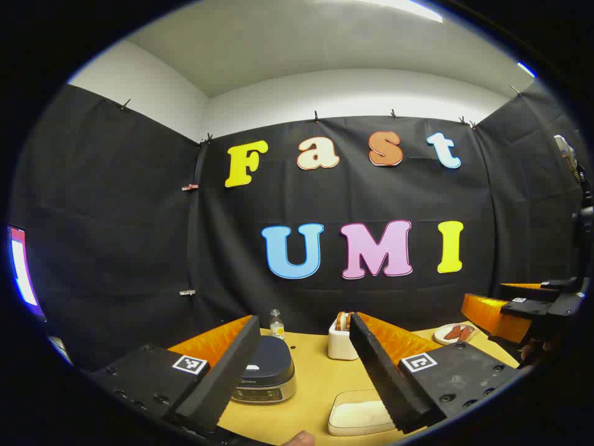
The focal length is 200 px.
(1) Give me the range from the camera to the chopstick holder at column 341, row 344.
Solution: Estimated at 58.1 centimeters.
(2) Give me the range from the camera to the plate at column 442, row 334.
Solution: Estimated at 57.5 centimeters.
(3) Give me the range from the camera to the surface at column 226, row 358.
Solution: Estimated at 7.6 centimeters.
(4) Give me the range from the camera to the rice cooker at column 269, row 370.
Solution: Estimated at 33.3 centimeters.
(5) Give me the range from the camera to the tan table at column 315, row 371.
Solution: Estimated at 51.8 centimeters.
